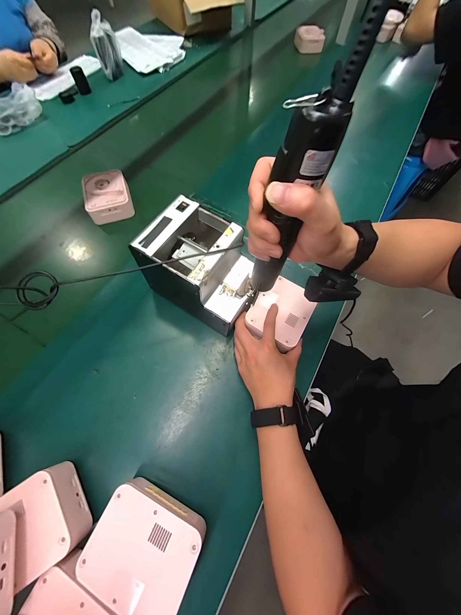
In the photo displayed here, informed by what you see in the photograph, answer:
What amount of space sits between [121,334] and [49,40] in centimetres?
117.7

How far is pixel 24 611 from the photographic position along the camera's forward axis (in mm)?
243

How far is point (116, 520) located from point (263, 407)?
22.8 cm

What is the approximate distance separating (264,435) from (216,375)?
12.7 cm

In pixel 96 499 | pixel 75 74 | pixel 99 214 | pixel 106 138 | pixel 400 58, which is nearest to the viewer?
pixel 96 499

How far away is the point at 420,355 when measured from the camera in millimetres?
1195

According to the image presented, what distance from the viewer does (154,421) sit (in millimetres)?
364

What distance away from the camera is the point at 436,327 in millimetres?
1164

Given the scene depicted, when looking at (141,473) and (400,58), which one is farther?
(400,58)

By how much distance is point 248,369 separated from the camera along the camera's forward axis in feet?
1.140

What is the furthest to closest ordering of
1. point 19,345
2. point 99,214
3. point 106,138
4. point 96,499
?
point 106,138
point 99,214
point 19,345
point 96,499

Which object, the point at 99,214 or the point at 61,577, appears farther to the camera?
the point at 99,214

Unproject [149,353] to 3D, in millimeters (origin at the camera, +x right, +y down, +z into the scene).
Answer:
(-152, 86, 415)

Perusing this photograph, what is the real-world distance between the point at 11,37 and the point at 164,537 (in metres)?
1.525

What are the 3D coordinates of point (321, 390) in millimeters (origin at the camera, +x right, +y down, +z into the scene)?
(197, 179, 480)

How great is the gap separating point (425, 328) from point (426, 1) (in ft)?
4.281

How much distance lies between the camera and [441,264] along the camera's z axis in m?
0.297

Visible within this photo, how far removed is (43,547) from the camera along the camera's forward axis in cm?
25.8

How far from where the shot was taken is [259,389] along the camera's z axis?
13.01 inches

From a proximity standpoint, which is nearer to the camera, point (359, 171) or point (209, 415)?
point (209, 415)

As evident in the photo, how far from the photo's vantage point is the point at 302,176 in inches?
6.48

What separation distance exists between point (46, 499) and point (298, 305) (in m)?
0.444

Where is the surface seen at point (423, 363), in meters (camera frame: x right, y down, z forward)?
(1.029, 0.298, 1.185)
